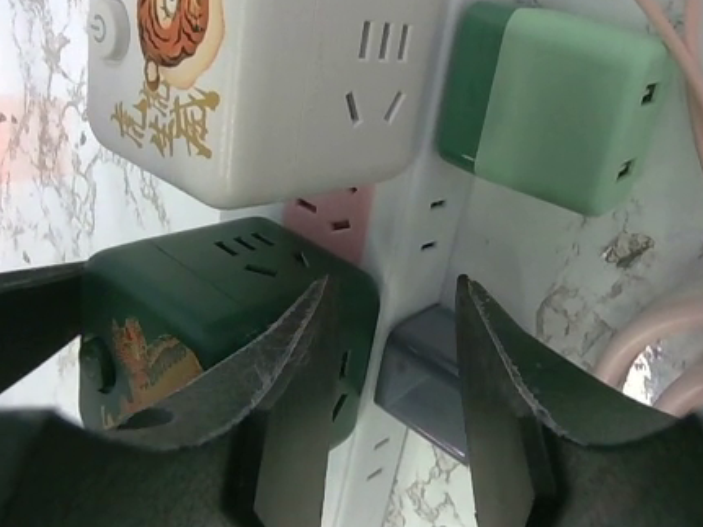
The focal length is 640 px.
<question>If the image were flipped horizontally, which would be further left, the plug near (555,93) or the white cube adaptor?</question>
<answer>The plug.</answer>
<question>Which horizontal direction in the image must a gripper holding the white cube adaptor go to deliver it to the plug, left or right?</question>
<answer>Right.</answer>
